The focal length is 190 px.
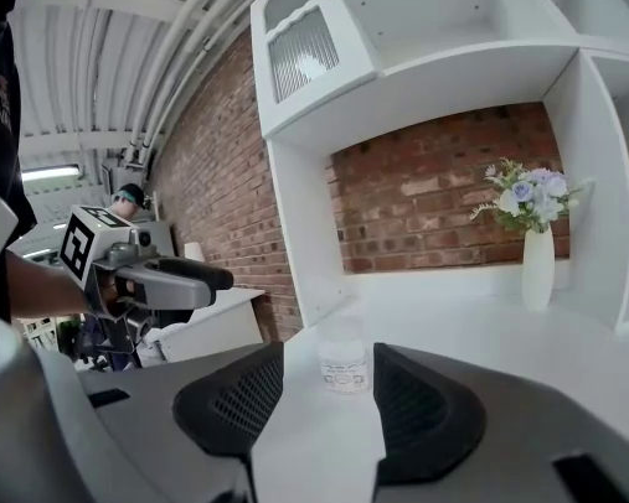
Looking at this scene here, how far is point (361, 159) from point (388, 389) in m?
0.68

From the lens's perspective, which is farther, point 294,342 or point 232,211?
point 232,211

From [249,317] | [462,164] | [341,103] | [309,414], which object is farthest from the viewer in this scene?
[249,317]

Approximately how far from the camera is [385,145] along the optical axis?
0.56m

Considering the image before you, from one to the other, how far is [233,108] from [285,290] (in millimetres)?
1166

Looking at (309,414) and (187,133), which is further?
(187,133)

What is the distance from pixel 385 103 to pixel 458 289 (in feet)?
1.71

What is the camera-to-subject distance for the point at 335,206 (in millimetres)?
712

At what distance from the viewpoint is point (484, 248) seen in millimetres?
440

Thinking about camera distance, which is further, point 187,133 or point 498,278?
point 187,133

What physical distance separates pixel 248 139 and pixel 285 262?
716mm

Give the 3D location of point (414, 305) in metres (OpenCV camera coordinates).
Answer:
(0.282, 0.153, 0.477)

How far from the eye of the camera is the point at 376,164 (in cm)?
58.8

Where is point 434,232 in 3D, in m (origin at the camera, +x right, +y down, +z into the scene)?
(0.378, -0.061, 0.524)

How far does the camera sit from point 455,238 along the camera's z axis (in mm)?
488

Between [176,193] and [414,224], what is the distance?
2.23 metres

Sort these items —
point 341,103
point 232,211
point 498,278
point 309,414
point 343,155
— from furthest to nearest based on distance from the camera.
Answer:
point 232,211 > point 343,155 > point 498,278 > point 341,103 > point 309,414

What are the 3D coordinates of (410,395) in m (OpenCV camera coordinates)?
(0.040, 0.061, 0.062)

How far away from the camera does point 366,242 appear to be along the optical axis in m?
0.67

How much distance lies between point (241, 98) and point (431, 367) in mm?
1395

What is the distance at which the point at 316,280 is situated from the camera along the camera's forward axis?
0.54 m

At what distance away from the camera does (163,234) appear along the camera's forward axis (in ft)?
6.08

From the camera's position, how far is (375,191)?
0.61m
